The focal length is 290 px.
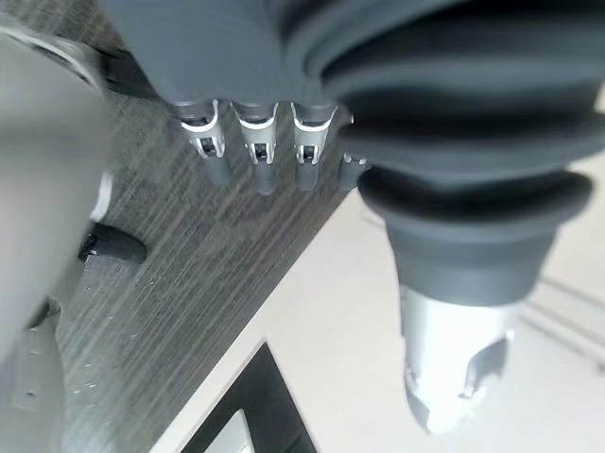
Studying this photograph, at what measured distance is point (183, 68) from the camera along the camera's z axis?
7.8 cm

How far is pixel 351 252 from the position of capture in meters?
0.68

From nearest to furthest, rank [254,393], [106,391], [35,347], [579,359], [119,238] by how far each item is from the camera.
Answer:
[35,347] → [579,359] → [119,238] → [254,393] → [106,391]

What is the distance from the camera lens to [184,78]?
0.08m

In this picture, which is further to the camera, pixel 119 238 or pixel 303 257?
pixel 303 257

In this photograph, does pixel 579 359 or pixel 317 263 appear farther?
pixel 317 263

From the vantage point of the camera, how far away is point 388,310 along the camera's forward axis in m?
0.54

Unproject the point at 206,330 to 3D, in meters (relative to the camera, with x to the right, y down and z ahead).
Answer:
(-0.277, 0.237, 0.802)

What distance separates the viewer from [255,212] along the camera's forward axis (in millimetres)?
719

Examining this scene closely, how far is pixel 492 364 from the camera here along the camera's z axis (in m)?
0.06

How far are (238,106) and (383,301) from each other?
50.1cm

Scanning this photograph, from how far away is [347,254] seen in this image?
68.8 cm

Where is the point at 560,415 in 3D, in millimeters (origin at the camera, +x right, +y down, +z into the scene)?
(275, 188, 316)

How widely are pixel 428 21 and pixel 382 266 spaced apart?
576mm

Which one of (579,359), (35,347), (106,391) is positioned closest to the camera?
(35,347)

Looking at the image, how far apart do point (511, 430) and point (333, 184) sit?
0.59m

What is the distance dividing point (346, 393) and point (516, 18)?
56.6 centimetres

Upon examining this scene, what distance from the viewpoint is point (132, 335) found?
0.73 metres

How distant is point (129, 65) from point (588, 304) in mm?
763

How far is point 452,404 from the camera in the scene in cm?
6.9

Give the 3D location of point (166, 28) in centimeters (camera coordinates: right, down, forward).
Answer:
(-3.1, -4.7, 6.4)

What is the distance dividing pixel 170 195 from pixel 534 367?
68.2 cm

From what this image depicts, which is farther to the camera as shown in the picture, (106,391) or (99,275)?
(106,391)
